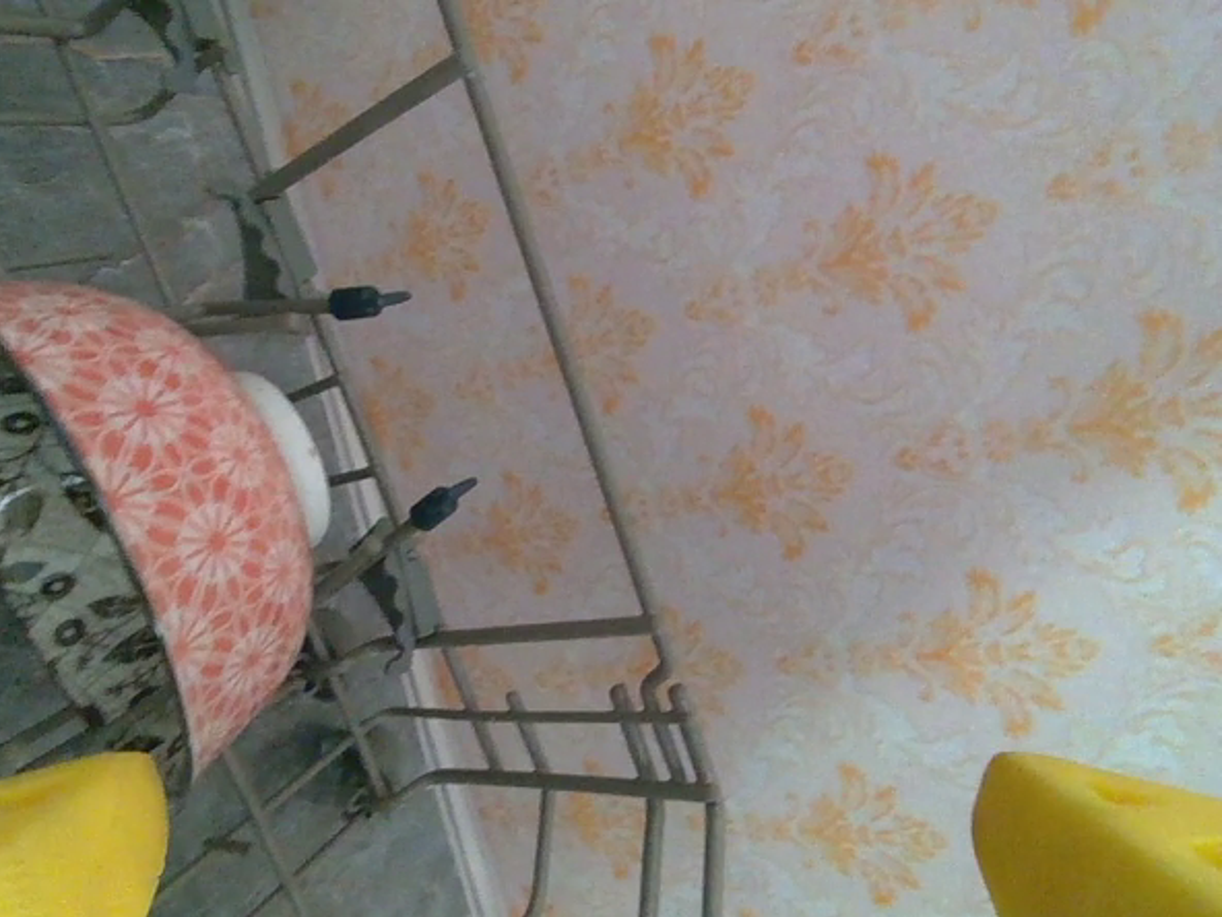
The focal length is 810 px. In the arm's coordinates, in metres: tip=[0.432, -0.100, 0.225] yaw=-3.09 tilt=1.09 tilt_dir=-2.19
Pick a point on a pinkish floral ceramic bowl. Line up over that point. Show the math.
Pinkish floral ceramic bowl: at (170, 519)
Going straight down, the gripper lands at: (190, 775)
Offset right in the picture ≈ -0.019 m
Offset up in the picture ≈ 0.042 m
Picture right, in the arm's axes = (cos(yaw), sin(yaw)) = (cos(-3.09), sin(-3.09)) = (-0.999, -0.052)
Picture up, in the arm's axes = (-sin(yaw), cos(yaw)) = (0.052, -0.999)
Move = offset right · picture right + offset up · picture up = -0.019 · (-0.999, -0.052) + 0.042 · (0.052, -0.999) = (0.021, -0.041) m
Goal = tip + move = (0.432, -0.100) + (0.021, -0.041) = (0.453, -0.141) m
Distance to move = √(0.021² + (-0.041)²) = 0.046 m
Lined up to begin with (within 0.02 m)? 0.046 ≥ 0.02, so no
